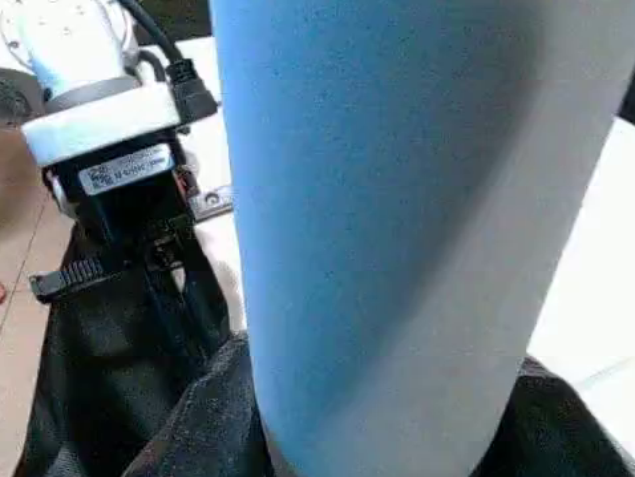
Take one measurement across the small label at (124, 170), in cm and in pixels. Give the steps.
True size ≈ 3.8 cm
Edge pixels: (82, 184), (170, 155)
Size in the image = √((170 - 82)² + (184 - 155)²) = 93 px
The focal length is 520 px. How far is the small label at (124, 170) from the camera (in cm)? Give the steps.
Depth = focal length × true size / size in the image = 520 × 3.8 / 93 = 21.2 cm
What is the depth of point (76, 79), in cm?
23.5
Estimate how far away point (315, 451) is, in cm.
7.5
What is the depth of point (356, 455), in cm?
7.3
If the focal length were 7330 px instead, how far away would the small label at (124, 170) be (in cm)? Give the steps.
Depth = focal length × true size / size in the image = 7330 × 3.8 / 93 = 299.5 cm
